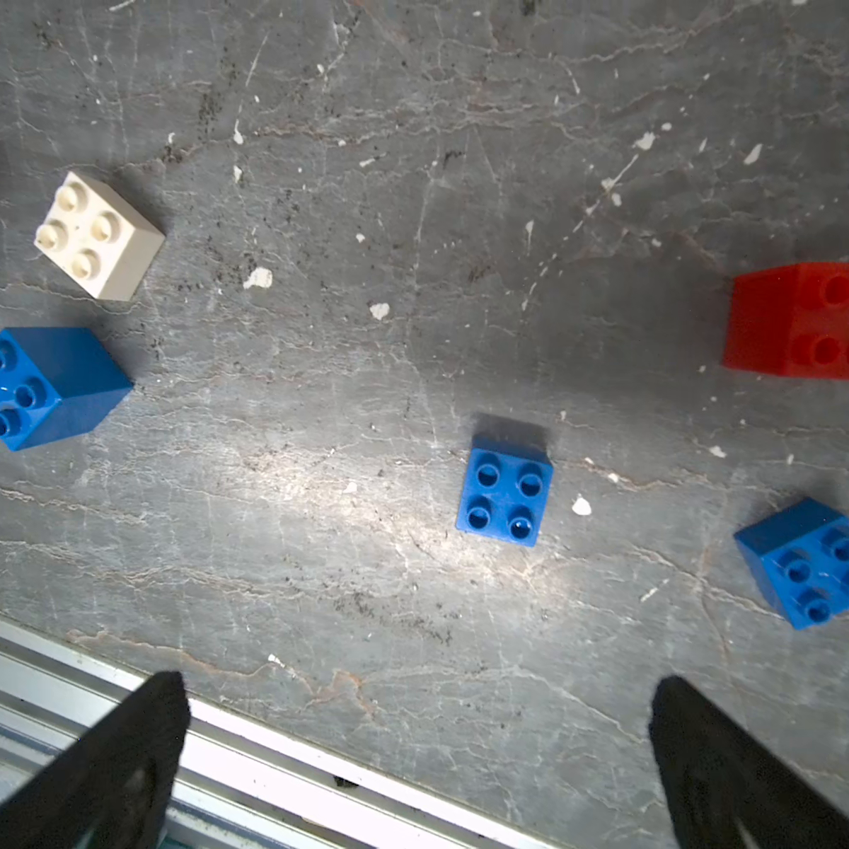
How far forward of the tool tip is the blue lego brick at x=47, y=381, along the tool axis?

About 9.9 centimetres.

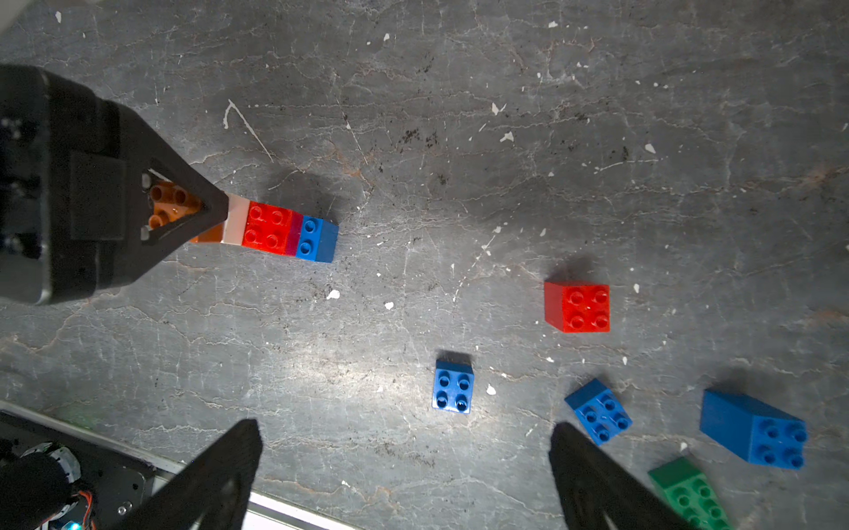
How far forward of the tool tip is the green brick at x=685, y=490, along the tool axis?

About 7.1 centimetres.

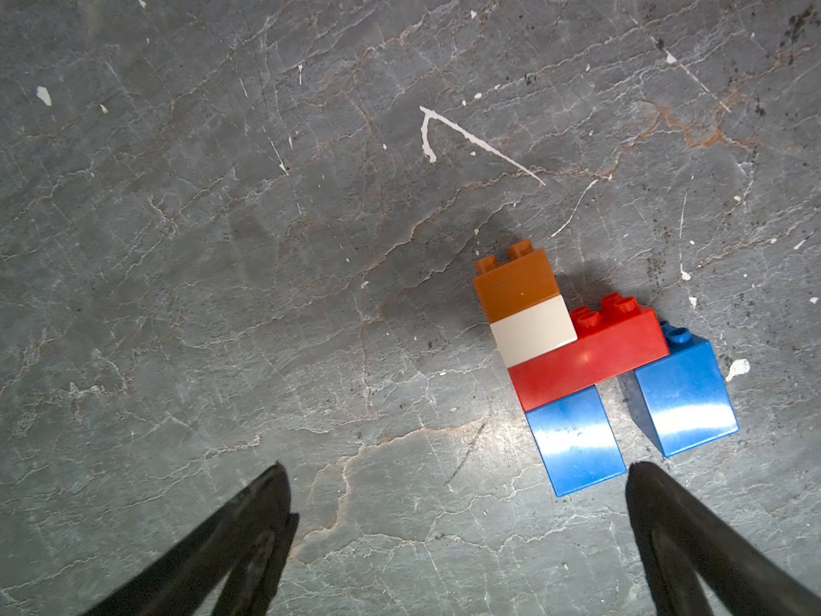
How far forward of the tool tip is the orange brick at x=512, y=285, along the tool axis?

About 6.4 centimetres.

